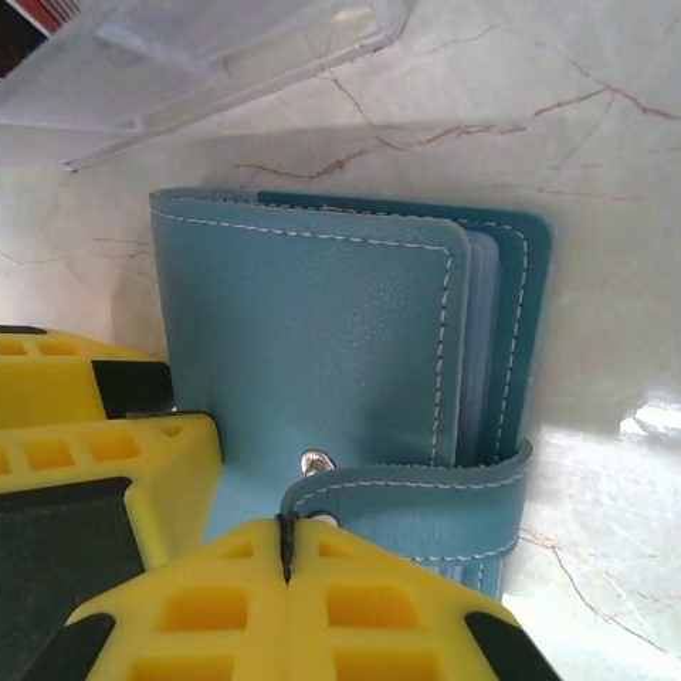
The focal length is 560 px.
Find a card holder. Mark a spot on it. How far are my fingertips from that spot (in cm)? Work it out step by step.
Where the fingertips would meet: at (287, 552), depth ≈ 9.3 cm
Card holder: at (318, 312), depth ≈ 10.1 cm
Ahead = object depth − fingertip depth = 10.1 − 9.3 = 0.8 cm
Right of the fingertips ≈ 0.6 cm
Down from the fingertips ≈ -4.0 cm
Distance = √(ahead² + right² + down²) = √(0.8² + 0.6² + (-4.0)²) = 4.1 cm
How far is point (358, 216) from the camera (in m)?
0.092
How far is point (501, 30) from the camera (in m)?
0.086
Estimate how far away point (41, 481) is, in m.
0.092
